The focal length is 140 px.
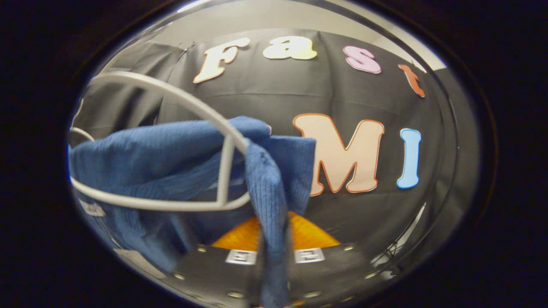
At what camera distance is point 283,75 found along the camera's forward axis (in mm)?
439

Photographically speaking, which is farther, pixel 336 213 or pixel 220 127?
pixel 336 213

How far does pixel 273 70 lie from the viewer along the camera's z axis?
443mm

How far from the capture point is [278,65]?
1.446ft

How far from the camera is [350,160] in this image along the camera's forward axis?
41.3 centimetres

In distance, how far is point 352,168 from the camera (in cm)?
41.4

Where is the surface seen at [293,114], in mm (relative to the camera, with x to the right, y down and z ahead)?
(60, -164, 434)

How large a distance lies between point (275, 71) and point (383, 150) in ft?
1.790

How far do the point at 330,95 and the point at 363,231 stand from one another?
637mm

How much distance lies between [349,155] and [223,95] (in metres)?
0.532

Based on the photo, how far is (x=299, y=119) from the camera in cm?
41.5

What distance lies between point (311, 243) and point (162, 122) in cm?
78.7

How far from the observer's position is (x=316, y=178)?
425 mm

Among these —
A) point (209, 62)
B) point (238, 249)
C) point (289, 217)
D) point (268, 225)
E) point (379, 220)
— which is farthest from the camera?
point (209, 62)

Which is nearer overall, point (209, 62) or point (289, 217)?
point (289, 217)

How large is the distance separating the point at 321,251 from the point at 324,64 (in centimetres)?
65.1

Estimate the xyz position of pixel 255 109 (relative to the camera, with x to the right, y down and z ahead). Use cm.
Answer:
(-7.0, -18.9, 44.9)

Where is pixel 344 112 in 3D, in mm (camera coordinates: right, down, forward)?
(245, -181, 415)

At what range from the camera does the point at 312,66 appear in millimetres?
427

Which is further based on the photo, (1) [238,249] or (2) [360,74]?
(2) [360,74]

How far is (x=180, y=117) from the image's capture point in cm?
48.8

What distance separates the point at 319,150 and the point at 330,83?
30.5cm

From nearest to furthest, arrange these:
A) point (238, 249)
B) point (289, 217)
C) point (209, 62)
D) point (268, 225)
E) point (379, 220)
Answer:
point (238, 249)
point (268, 225)
point (289, 217)
point (379, 220)
point (209, 62)
